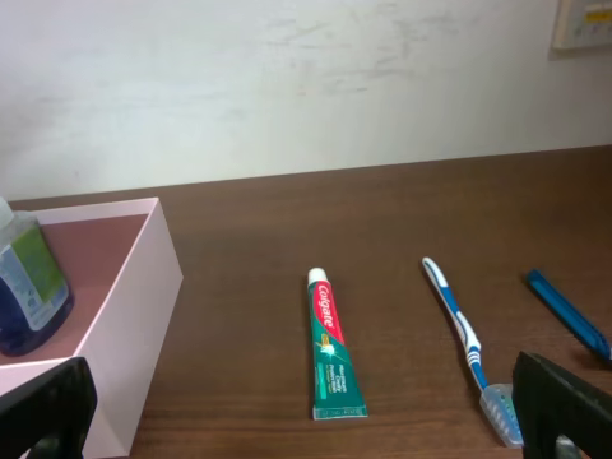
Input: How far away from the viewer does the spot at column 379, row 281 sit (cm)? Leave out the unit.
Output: 39.2
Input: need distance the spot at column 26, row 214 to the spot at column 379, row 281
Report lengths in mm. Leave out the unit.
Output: 320
